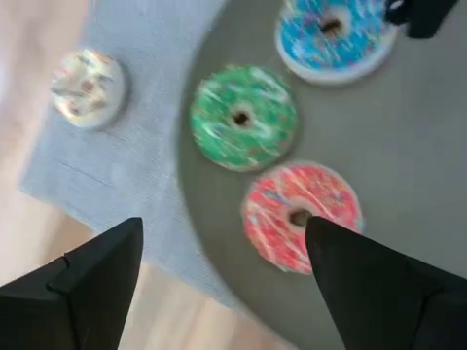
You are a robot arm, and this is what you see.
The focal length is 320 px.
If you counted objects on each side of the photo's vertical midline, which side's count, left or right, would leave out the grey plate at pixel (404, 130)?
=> left
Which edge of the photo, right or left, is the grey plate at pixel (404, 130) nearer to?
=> right
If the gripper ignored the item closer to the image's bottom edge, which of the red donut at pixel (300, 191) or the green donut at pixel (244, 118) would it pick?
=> the green donut
